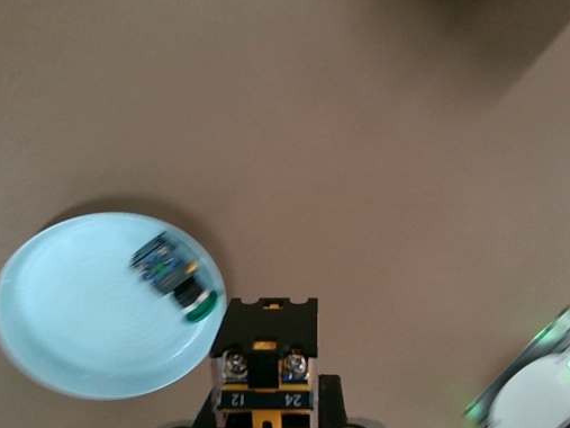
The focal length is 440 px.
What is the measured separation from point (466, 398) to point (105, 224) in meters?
0.495

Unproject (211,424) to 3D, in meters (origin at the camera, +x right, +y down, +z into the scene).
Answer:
(-0.021, 0.062, 0.126)

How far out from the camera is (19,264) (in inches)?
14.12

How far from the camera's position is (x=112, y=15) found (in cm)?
32.9

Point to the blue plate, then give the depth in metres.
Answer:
[64, 309], 0.389 metres

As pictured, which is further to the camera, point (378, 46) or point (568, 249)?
point (568, 249)

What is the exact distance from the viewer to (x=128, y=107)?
0.352 m

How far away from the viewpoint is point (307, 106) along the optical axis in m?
0.384

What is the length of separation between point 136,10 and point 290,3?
0.385ft

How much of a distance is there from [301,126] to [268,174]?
0.168 ft

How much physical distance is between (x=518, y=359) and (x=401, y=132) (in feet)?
1.213

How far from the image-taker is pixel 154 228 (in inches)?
14.99

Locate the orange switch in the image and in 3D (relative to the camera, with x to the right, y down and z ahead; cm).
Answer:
(265,346), at (-0.5, 3.7, 12.0)

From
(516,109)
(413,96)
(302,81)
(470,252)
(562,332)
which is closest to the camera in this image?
(302,81)

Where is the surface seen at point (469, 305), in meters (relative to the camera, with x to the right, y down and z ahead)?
(0.220, 0.109, 0.504)

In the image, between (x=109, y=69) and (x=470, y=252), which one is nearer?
(x=109, y=69)

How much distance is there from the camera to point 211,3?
34.1 centimetres

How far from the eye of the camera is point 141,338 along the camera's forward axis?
0.417 meters

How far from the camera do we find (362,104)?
39.4 cm
